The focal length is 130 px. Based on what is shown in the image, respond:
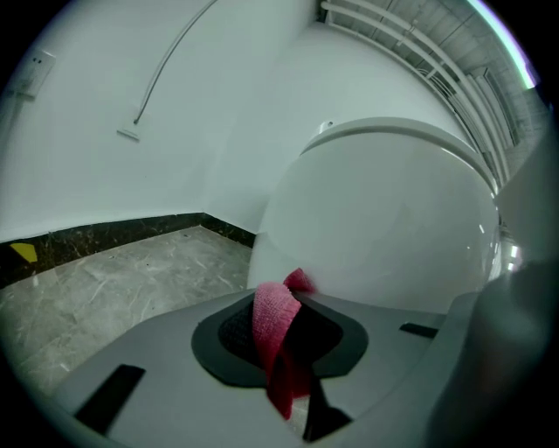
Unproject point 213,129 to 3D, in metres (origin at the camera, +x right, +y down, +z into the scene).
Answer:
(-0.340, -0.514, 0.582)

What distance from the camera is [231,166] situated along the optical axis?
0.782 m

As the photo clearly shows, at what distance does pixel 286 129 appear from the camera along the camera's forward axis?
0.745 metres

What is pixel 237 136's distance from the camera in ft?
2.488

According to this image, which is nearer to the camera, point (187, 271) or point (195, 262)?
point (187, 271)

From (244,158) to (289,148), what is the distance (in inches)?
11.37

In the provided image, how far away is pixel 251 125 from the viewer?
74.7cm

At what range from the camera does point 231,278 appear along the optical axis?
0.461m

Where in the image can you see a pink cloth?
[278,325]

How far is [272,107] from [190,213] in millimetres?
880

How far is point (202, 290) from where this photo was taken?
1.142ft

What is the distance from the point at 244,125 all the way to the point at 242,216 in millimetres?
616

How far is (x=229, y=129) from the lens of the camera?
27.83 inches

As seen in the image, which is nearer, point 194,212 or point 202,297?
point 202,297

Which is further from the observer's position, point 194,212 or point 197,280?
point 194,212

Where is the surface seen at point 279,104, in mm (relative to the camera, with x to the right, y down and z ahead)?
(17, -828, 720)

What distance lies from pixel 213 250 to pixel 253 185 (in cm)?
44.5

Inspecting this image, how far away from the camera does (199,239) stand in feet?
2.118
